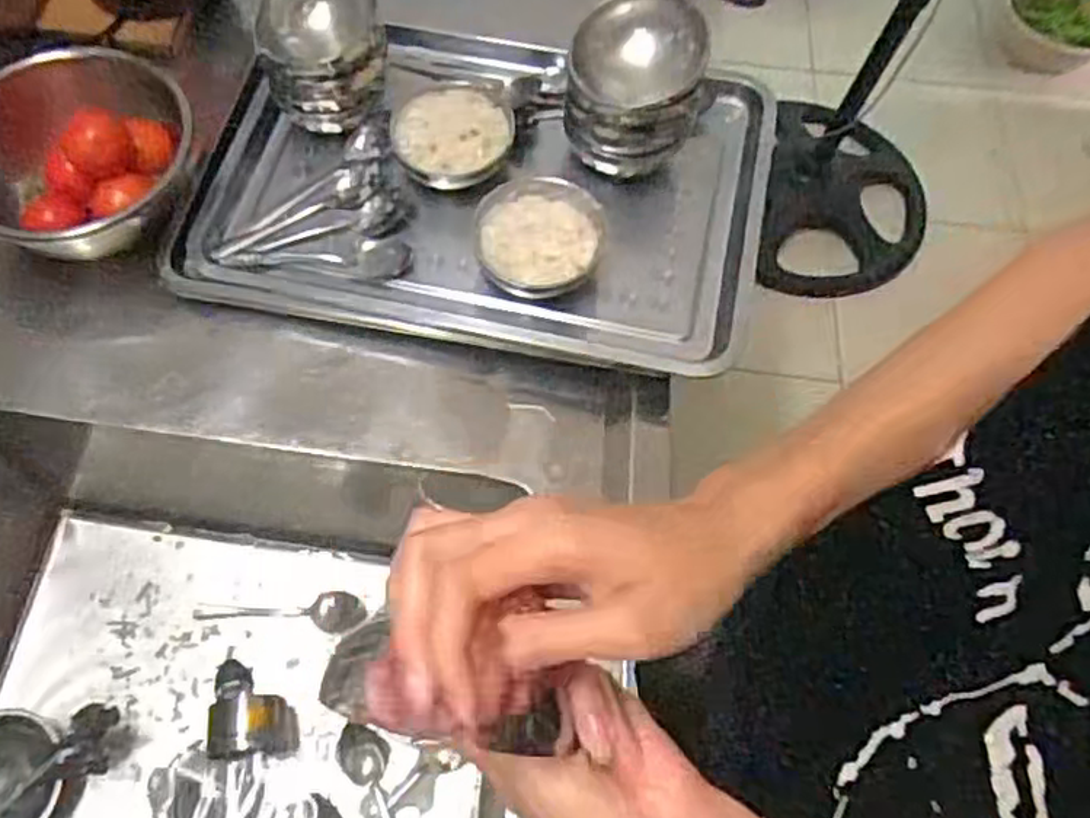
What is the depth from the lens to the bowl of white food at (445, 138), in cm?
77.9
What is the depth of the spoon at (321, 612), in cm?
89.3
